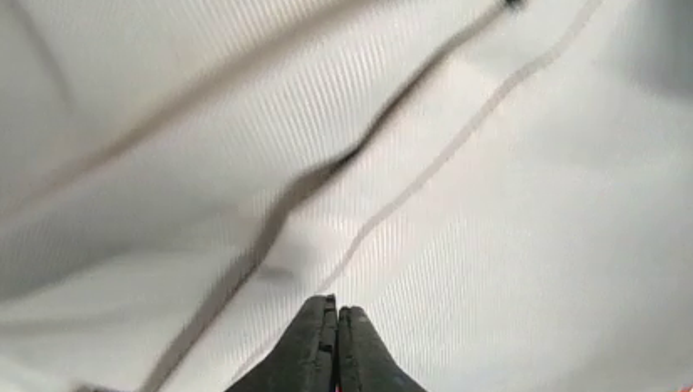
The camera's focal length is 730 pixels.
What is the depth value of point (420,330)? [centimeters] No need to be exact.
approximately 20 cm
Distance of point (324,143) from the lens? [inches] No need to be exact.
approximately 5 in
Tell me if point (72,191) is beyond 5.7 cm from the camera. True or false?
true
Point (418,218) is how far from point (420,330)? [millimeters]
approximately 44 mm
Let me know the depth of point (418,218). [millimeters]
approximately 172 mm
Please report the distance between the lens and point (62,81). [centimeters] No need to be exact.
approximately 12 cm
